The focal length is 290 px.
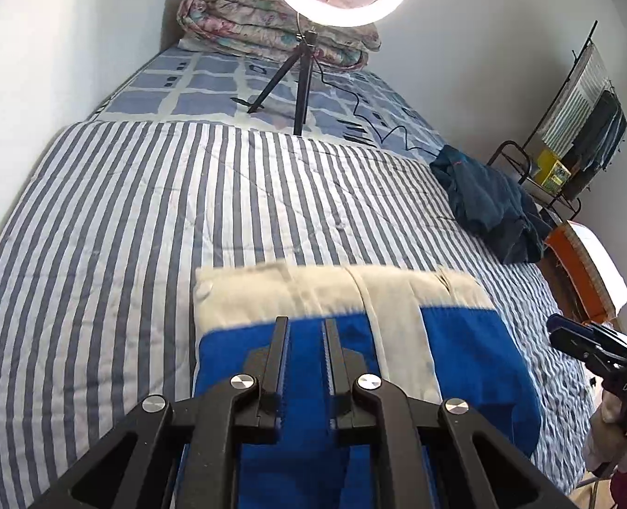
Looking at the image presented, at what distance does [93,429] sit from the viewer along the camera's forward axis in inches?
5.11

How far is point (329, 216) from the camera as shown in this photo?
1.197 feet

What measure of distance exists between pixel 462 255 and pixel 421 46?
58.30 inches

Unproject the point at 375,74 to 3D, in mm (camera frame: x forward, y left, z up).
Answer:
(1323, -348, 993)

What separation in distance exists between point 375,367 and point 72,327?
0.808 ft

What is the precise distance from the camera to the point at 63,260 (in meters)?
0.196

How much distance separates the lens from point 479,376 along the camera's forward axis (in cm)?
20.2

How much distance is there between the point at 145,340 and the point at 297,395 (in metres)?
0.130

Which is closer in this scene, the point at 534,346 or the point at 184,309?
the point at 184,309

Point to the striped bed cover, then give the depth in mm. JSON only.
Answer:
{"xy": [140, 239], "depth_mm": 247}

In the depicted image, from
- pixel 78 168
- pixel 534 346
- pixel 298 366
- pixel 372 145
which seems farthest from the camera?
pixel 372 145

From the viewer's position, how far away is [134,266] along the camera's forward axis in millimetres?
227

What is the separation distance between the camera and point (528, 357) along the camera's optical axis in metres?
0.319

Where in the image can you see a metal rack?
(558,102)

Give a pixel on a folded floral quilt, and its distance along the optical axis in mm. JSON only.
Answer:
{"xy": [256, 22], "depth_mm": 703}

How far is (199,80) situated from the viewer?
558 mm

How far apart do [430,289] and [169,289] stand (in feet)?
0.777

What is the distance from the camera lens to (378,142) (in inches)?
23.96

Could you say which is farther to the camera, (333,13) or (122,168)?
(333,13)

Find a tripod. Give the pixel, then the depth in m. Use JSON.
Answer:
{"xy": [303, 77], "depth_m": 0.436}

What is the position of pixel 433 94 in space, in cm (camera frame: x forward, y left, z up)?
(148.6, -77.0, 101.2)
